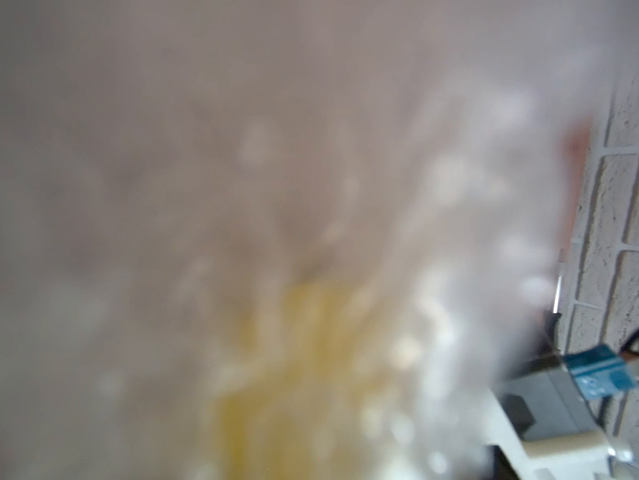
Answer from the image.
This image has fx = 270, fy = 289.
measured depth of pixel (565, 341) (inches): 19.5
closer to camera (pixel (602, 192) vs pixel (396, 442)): pixel (396, 442)
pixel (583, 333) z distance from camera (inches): 18.8
